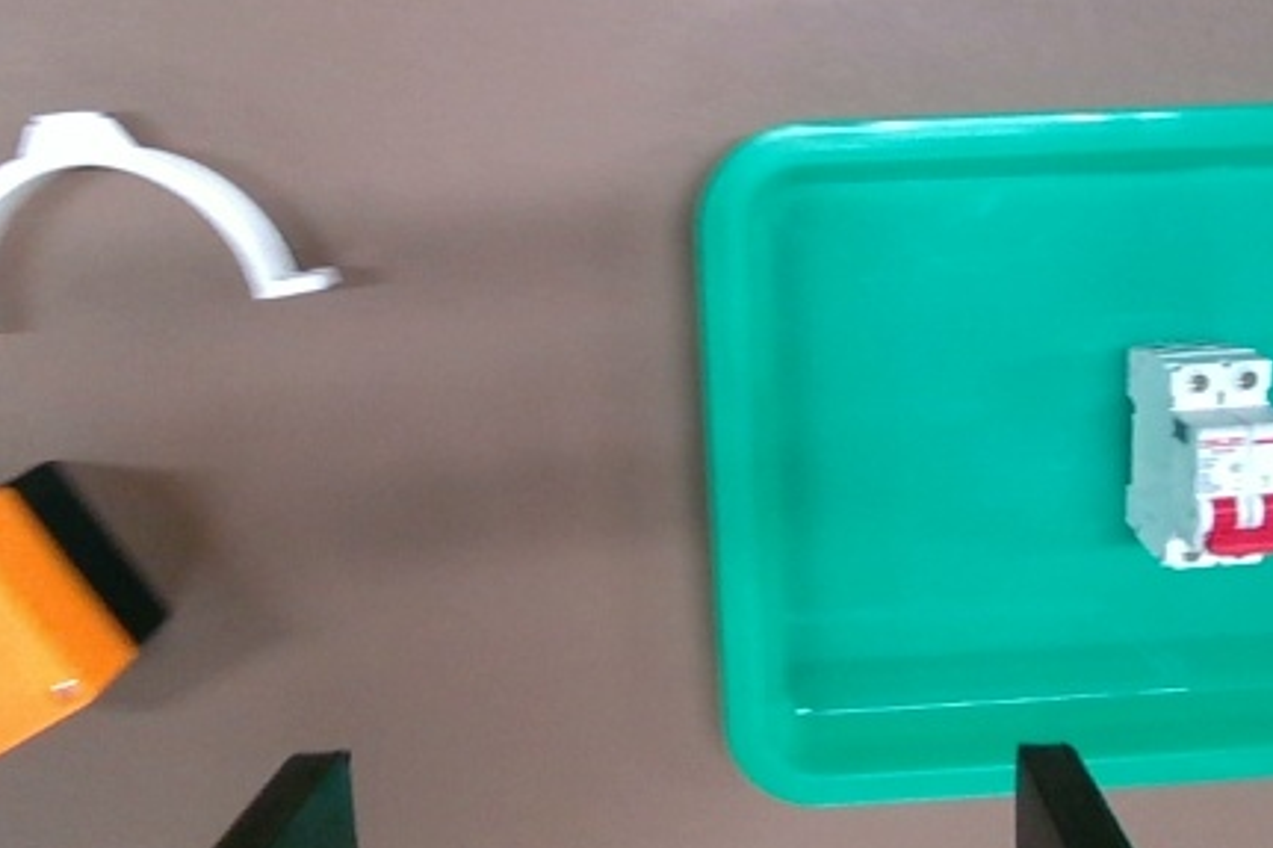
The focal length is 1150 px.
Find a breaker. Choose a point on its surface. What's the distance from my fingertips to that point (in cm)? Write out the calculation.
Where the fingertips would meet: pixel (685, 769), depth ≈ 16.4 cm
Breaker: pixel (1215, 497), depth ≈ 38.1 cm
Ahead = object depth - fingertip depth = 38.1 - 16.4 = 21.7 cm
Right of the fingertips ≈ 16.3 cm
Down from the fingertips ≈ -1.1 cm
Distance = √(ahead² + right² + down²) = √(21.7² + 16.3² + (-1.1)²) = 27.2 cm
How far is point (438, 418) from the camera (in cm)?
43.3
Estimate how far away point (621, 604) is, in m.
0.46
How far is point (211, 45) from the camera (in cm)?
39.8
